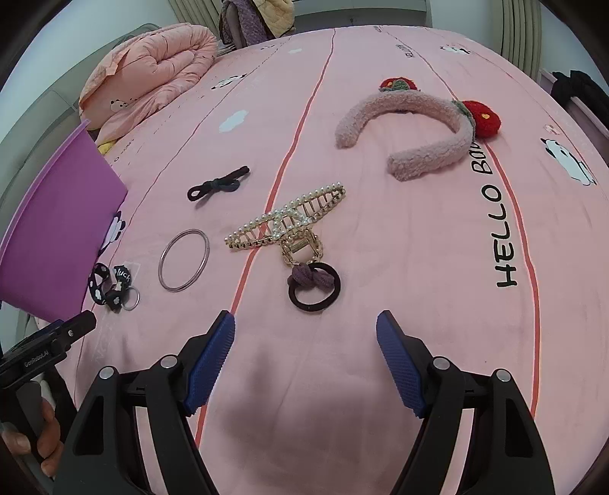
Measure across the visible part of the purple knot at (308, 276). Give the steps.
Actual size ≈ 3.1 cm
Edge pixels: (292, 272), (334, 283)
Apparent size = √((334 - 292)² + (283 - 272)²) = 43 px
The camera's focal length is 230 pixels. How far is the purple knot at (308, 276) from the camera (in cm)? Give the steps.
Depth = focal length × actual size / apparent size = 230 × 3.1 / 43 = 16.6 cm
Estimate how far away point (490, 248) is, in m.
0.148
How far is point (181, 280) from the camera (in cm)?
21.0
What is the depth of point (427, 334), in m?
0.136
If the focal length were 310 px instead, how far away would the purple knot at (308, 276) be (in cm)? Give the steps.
Depth = focal length × actual size / apparent size = 310 × 3.1 / 43 = 22.3 cm
